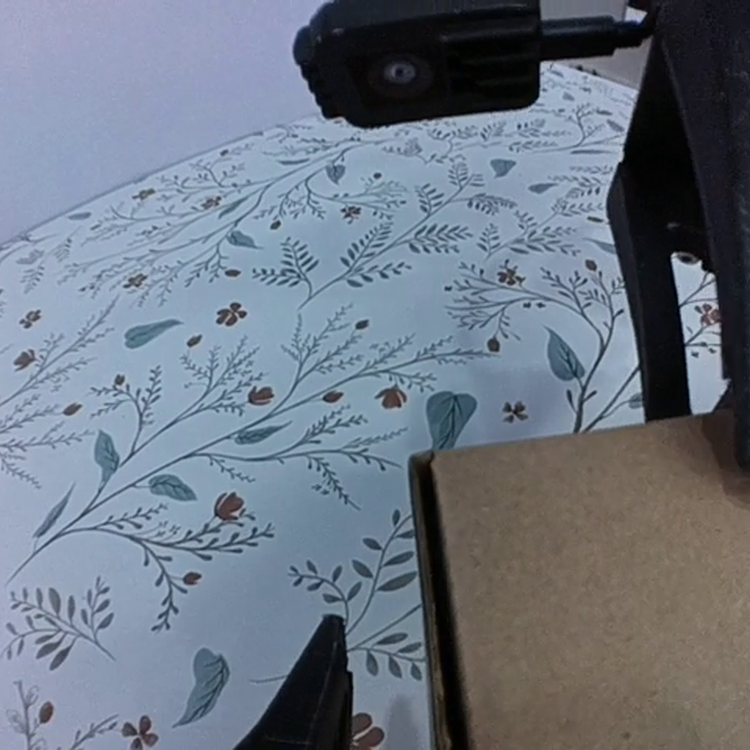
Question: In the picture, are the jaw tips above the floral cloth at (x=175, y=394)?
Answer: No

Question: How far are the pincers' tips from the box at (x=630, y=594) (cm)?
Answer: 5.3 cm

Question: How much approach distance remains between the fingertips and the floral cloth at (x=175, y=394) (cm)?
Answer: 13.5 cm

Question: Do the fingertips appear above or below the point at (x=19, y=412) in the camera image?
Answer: Below

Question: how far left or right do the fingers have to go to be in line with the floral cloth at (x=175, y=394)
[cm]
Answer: Left 10.1 cm

